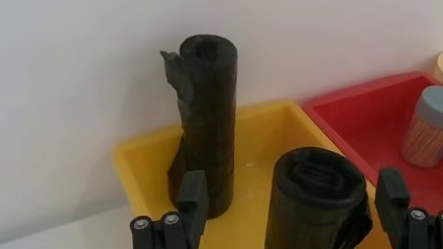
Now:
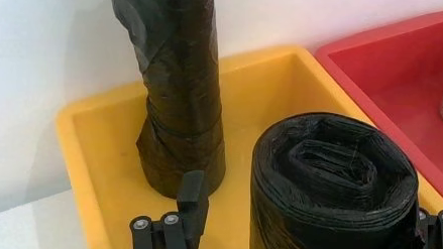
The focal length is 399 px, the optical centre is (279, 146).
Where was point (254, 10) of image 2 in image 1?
[258, 75]
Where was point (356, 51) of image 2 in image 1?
[333, 105]
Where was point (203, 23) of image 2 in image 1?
[230, 88]
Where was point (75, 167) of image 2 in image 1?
[130, 188]
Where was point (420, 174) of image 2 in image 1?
hidden
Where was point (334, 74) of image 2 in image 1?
[317, 122]
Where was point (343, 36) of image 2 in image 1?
[323, 93]
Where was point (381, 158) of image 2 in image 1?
[348, 171]
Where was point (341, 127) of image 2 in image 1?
[325, 154]
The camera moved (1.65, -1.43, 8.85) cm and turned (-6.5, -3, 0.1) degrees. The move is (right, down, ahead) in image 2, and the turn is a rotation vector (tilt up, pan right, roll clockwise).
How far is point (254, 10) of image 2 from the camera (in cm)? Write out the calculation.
Same point in image 1: (258, 75)
Lens distortion: small
Without the rotation = (258, 75) rotated by (6.5, 3, -0.1) degrees = (278, 27)
Disparity in x = 278 − 254 = 24 px
Pixels from centre = 278 − 279 = -1 px
Depth = (focal length × move right − pixels from centre × move ahead) / disparity = (399 × 1.65 − (-1) × 8.85) / 24 = (658.35 − (-8.85)) / 24 = 667.2 / 24 = 27.8 cm
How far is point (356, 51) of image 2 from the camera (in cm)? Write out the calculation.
Same point in image 1: (333, 105)
Lens distortion: small
Without the rotation = (333, 105) rotated by (6.5, 3, -0.1) degrees = (356, 58)
Disparity in y = 58 − 51 = 7 px, too small to triangulate
Estimated depth ≈ 32.6 cm
